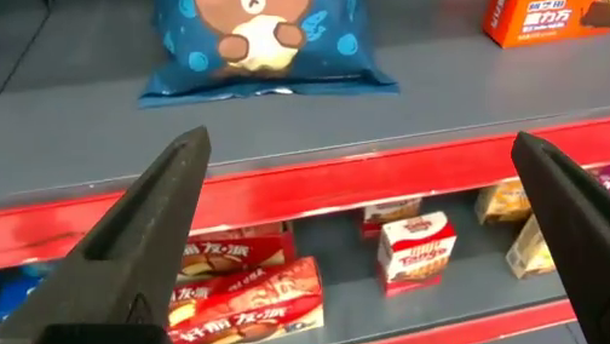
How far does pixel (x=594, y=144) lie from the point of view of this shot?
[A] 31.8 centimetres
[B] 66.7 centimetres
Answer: [A] 31.8 centimetres
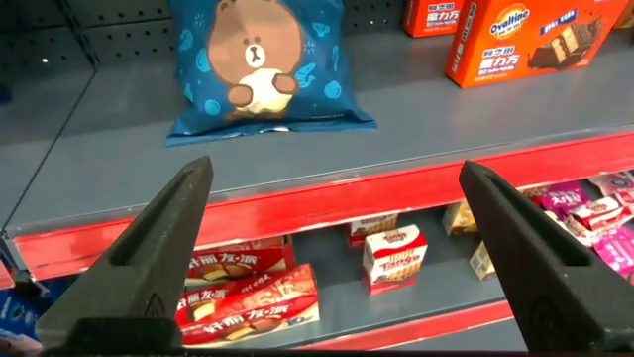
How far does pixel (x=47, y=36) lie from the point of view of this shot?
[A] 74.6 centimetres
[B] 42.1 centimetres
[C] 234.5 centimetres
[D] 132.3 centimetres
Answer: [B] 42.1 centimetres
